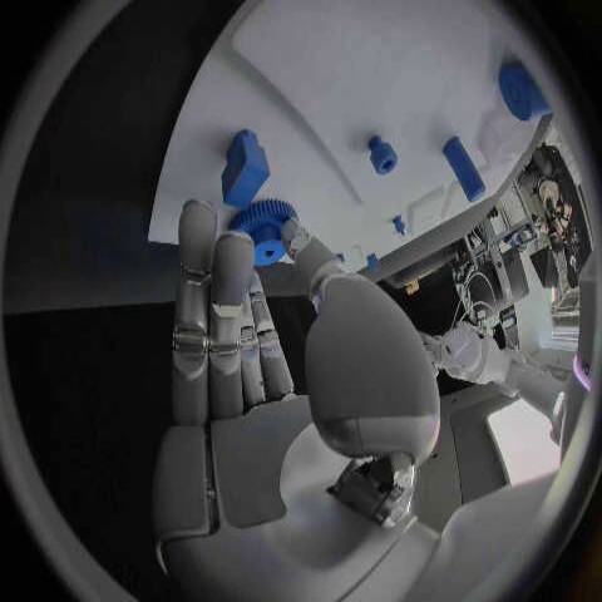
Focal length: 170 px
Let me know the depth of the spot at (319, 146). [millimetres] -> 83 mm
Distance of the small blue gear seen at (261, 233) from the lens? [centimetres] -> 12.2 cm
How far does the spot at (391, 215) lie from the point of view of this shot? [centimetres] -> 18.0 cm
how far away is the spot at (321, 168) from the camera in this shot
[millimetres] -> 99 mm
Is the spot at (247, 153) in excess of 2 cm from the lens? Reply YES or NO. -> YES
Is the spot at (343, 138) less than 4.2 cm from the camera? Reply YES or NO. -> NO
